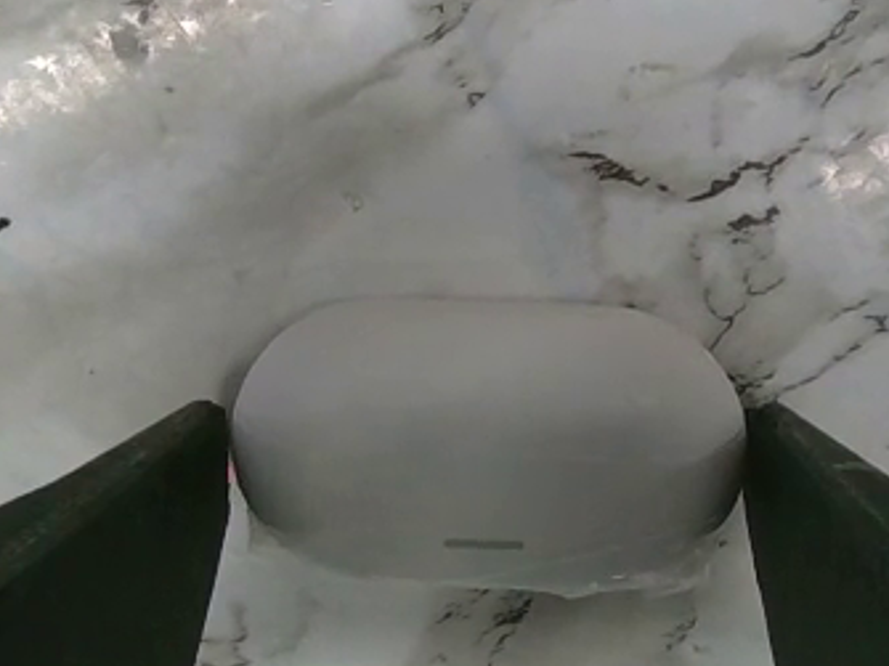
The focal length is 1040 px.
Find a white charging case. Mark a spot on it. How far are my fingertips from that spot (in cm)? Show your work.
Where the fingertips would meet: at (485, 425), depth ≈ 14.9 cm
White charging case: at (460, 441), depth ≈ 13.4 cm
Forward = object depth - fingertip depth = 13.4 - 14.9 = -1.5 cm
Right of the fingertips ≈ -0.3 cm
Down from the fingertips ≈ 0.0 cm
Total distance = √(forward² + right² + down²) = √((-1.5)² + (-0.3)² + 0.0²) = 1.5 cm
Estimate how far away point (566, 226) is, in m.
0.143
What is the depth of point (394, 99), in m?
0.137
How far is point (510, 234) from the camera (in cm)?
14.3
